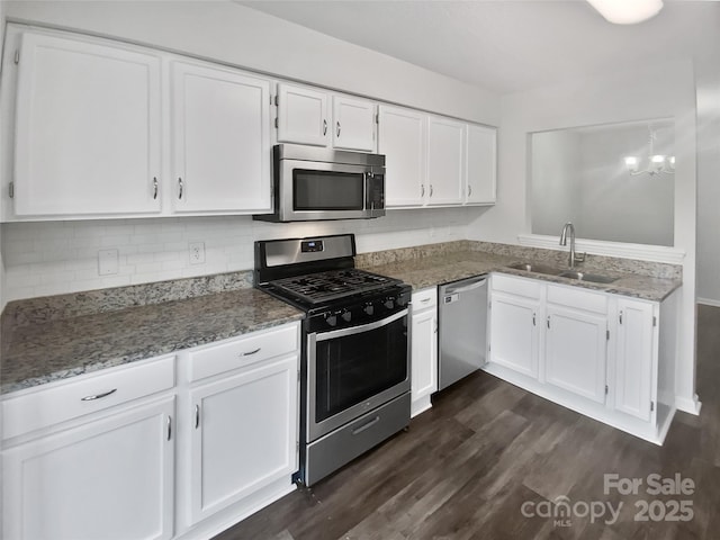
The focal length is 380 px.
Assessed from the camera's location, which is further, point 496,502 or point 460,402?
point 460,402

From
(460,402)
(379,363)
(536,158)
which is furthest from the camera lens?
(536,158)

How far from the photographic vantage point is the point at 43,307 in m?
1.77

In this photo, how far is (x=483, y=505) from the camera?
196 cm

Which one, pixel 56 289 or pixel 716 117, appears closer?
pixel 56 289

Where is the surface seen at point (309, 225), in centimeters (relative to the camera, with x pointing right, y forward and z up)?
(-36, 273, 32)

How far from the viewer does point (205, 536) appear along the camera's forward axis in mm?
1774

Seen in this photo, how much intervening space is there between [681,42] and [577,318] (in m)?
1.86

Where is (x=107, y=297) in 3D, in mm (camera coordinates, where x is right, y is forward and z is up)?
(-1279, 1941, -140)

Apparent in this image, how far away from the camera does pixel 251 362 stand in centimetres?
179

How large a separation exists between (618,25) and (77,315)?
327cm

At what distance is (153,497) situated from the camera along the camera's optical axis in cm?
156

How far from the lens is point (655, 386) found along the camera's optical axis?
241 cm

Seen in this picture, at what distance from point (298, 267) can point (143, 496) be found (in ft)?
4.85

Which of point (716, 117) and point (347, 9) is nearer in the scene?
point (347, 9)

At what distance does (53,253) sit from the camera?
1.81 meters

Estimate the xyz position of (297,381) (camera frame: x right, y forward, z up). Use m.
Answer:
(-0.32, 1.97, -0.58)

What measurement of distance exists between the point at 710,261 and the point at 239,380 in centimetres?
671

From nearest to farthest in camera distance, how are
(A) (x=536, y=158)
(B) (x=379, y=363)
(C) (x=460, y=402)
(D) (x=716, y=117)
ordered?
1. (B) (x=379, y=363)
2. (C) (x=460, y=402)
3. (D) (x=716, y=117)
4. (A) (x=536, y=158)

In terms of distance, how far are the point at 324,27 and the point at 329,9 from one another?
21 cm

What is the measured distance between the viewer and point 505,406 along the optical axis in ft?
9.45

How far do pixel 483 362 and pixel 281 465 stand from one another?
6.46 ft

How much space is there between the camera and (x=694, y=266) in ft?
8.95
